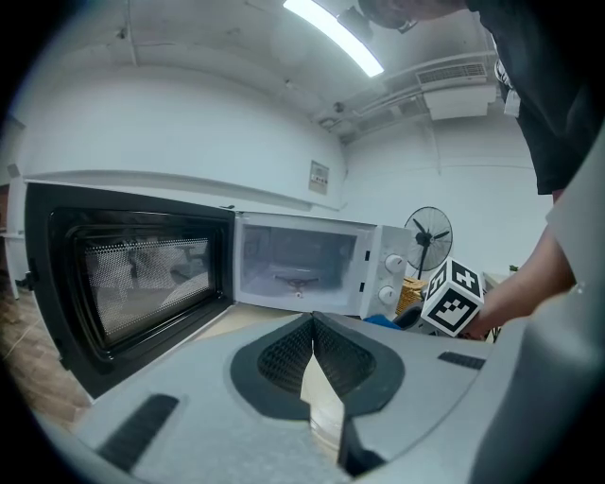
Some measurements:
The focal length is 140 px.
Of the two, the spot at (398, 318) and the spot at (393, 173), which one is farther back?
spot at (393, 173)
Next: the spot at (310, 217) or the spot at (291, 146), which is closer to the camera?
spot at (310, 217)
Work out how far the spot at (310, 217) is from the spot at (305, 171). Report lengths in m. Number only.
2.29
